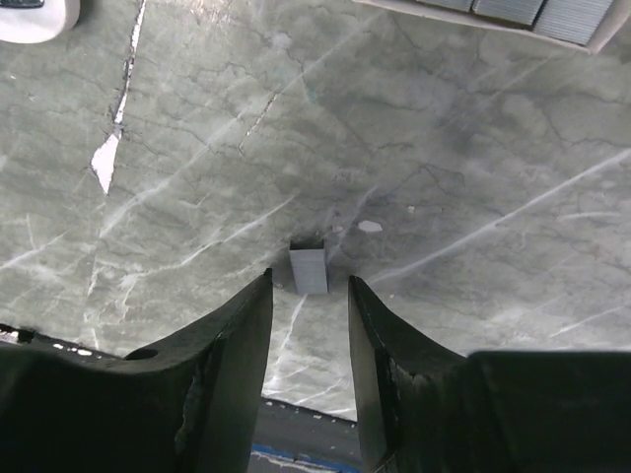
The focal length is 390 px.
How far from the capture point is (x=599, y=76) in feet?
0.326

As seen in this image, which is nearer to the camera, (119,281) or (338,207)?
(338,207)

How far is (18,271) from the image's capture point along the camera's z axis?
0.156 meters

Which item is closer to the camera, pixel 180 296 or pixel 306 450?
pixel 180 296

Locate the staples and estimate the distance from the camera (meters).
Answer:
[308,270], 0.147 meters

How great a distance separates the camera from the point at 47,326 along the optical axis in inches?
7.10

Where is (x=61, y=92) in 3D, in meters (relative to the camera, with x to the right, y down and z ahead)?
(-0.072, -0.039, 0.106)

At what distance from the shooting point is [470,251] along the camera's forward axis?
141 mm

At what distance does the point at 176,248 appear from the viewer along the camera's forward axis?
0.144 metres

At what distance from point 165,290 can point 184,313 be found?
1.7cm

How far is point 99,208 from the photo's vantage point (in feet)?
0.436

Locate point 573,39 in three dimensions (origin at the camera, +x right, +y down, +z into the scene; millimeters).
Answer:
(55, -43, 84)

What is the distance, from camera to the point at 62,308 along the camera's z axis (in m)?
0.171

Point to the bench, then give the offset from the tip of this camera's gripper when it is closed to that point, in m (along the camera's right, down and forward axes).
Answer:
(463, 187), offset (0.050, -0.033, -0.026)

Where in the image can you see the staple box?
[532, 8]

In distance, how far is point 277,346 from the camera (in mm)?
185

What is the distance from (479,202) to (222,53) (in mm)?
89

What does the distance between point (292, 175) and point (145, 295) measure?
0.089 meters

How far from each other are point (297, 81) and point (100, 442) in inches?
3.52

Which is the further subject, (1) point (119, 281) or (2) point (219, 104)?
(1) point (119, 281)
